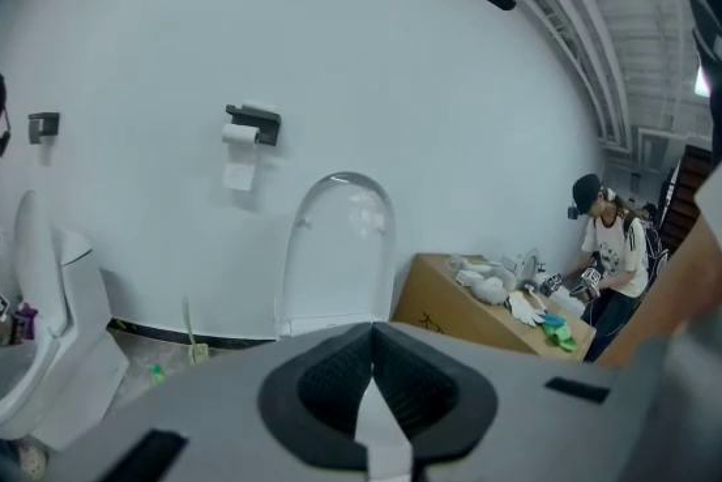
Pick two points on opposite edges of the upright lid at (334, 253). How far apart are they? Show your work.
True size ~ 34.5 cm
Edges: (287, 251), (392, 257)
Apparent size = sqrt((392 - 287)**2 + (257 - 251)**2) = 105 px
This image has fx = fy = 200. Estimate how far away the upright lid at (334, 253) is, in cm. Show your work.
Distance from the camera = focal length * true size / apparent size = 200 * 34.5 / 105 = 65.7 cm
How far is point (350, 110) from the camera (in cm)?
66.2
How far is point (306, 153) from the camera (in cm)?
66.3
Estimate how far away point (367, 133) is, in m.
0.712
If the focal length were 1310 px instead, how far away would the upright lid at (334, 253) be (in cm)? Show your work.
Distance from the camera = focal length * true size / apparent size = 1310 * 34.5 / 105 = 430.4 cm
